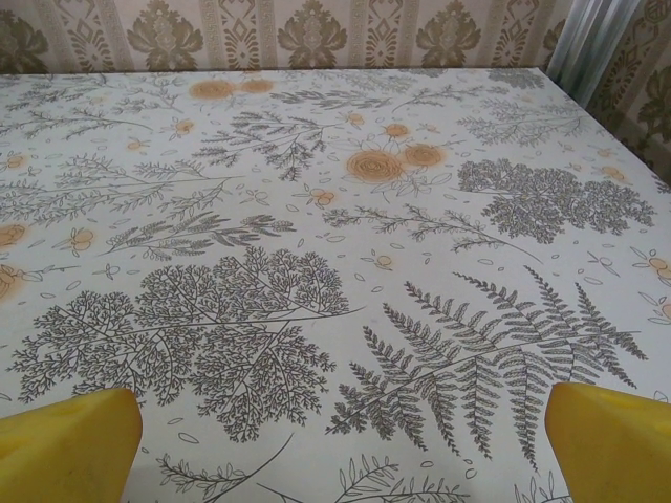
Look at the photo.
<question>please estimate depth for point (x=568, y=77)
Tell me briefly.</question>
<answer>Point (x=568, y=77) lies at roughly 44 centimeters from the camera.</answer>
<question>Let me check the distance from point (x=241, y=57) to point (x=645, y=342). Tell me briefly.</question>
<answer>Point (x=645, y=342) lies at a distance from point (x=241, y=57) of about 41 centimeters.</answer>
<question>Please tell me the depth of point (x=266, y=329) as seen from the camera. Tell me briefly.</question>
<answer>Point (x=266, y=329) lies at roughly 20 centimeters from the camera.</answer>
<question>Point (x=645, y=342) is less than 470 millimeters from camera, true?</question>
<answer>yes</answer>
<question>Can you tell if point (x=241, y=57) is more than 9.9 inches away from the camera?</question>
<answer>yes</answer>
